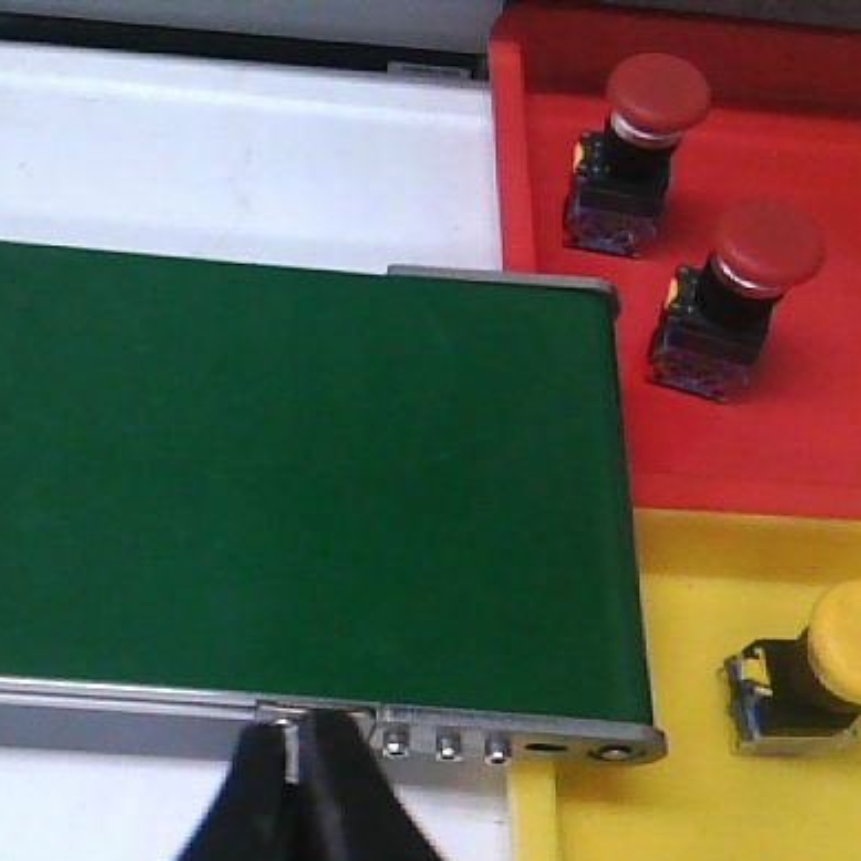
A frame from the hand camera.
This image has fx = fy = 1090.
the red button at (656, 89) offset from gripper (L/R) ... Right 12.8 cm.
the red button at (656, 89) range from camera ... 40.2 cm.
